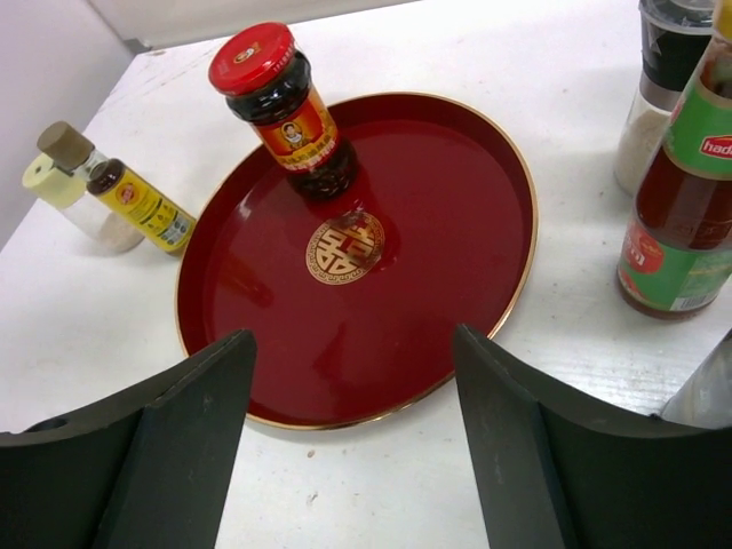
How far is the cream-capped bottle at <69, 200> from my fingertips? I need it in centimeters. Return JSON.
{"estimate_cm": 39.7}
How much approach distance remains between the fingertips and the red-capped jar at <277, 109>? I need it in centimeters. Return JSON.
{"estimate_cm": 21.3}
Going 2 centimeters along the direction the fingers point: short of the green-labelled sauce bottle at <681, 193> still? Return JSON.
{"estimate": true}
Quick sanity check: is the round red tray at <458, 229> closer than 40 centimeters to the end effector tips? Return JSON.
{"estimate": true}
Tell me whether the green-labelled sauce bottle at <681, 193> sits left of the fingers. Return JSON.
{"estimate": false}
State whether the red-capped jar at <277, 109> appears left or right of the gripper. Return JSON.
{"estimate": "left"}
